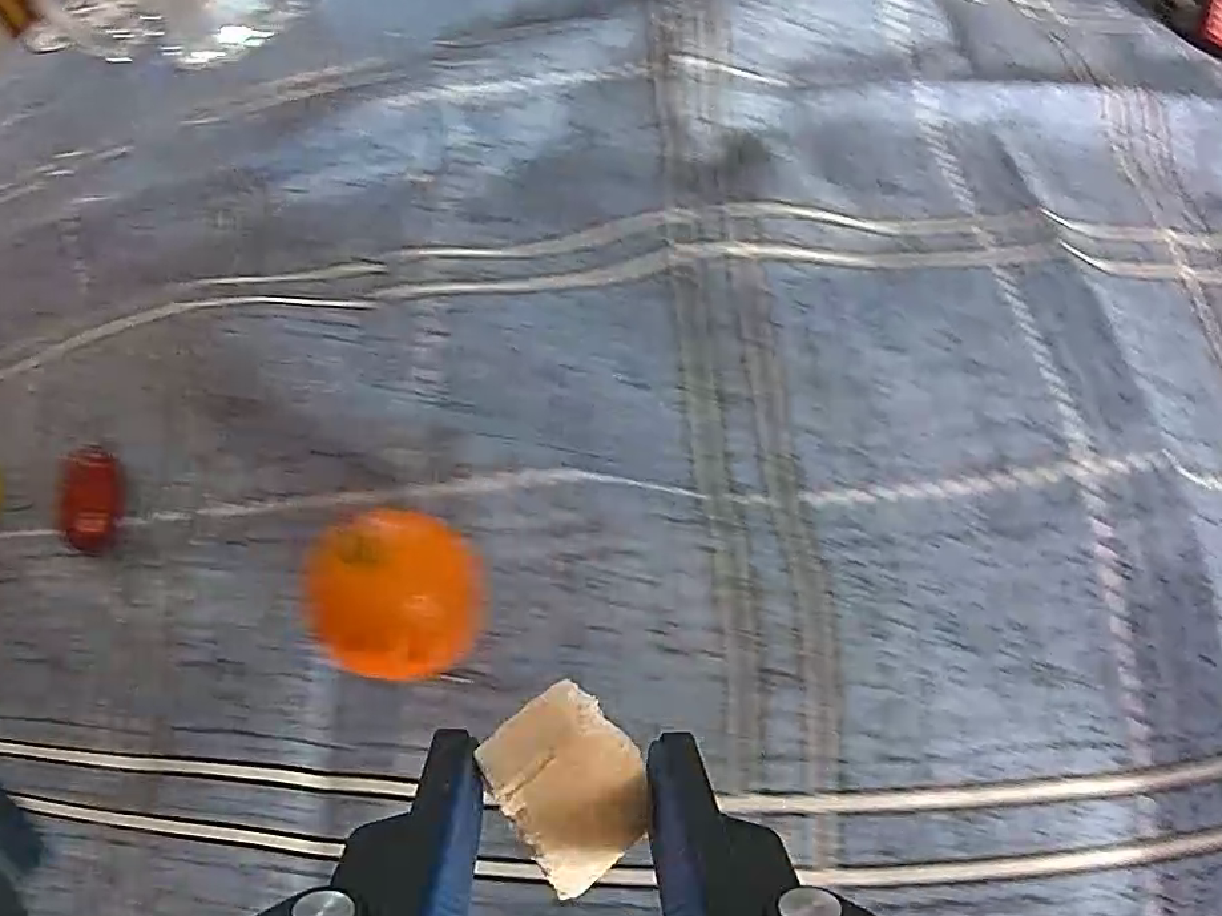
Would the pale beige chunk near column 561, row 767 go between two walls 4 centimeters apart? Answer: yes
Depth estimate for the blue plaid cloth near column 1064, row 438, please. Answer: 16.1 centimeters
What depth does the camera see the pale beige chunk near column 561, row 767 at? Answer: 11.1 centimeters
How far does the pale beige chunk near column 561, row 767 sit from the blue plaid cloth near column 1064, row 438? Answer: 13.8 centimeters
